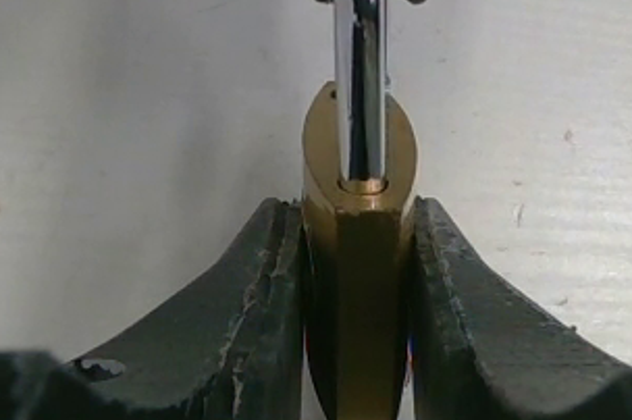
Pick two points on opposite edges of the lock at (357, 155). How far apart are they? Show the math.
Real span ≈ 1.6 cm
Edges: (304, 155), (416, 155)
Span in pixels = 416 - 304 = 112 px
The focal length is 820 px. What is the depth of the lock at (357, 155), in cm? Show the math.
Distance from the camera = focal length * real span / span in pixels = 820 * 1.6 / 112 = 11.7 cm
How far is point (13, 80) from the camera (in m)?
0.173
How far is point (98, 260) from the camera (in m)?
0.161
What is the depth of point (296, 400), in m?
0.111
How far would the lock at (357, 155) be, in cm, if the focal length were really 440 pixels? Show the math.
Distance from the camera = focal length * real span / span in pixels = 440 * 1.6 / 112 = 6.3 cm
